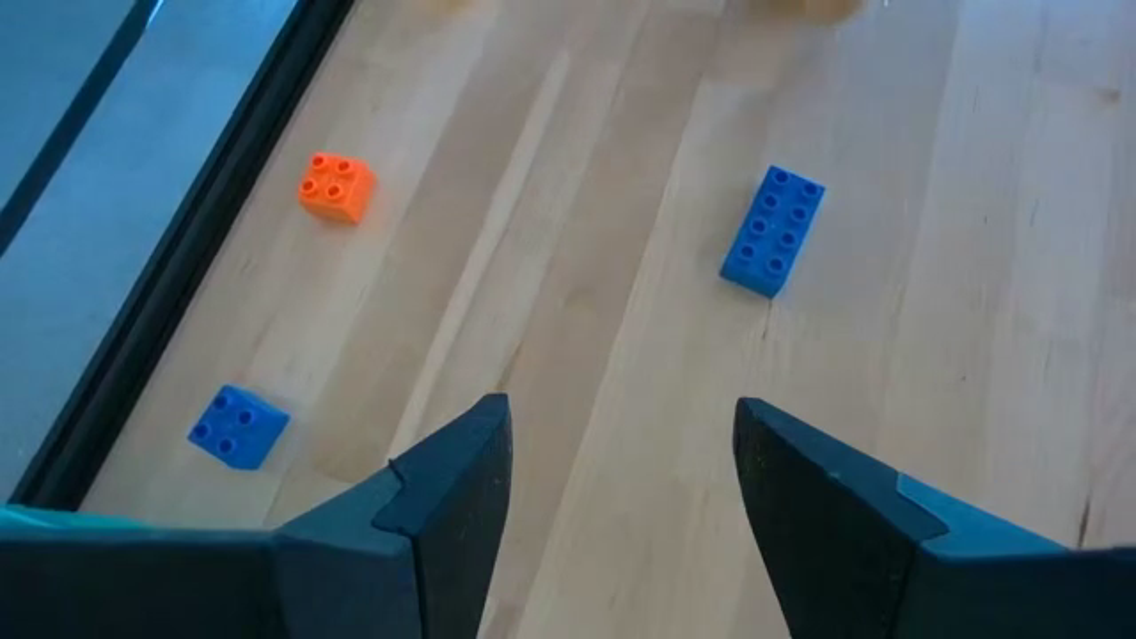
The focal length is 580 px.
[request] If I poke the right side of the blue block located at (x=787, y=203), as seen in the image, does it move closer to the orange block located at (x=338, y=185)?
[reply] yes
[request] If the arm adds an item to the left end of the row formed by the blue block located at (x=787, y=203) and the orange block located at (x=338, y=185), which one does it go next to, the blue block located at (x=787, y=203) or the orange block located at (x=338, y=185)?
[reply] the orange block
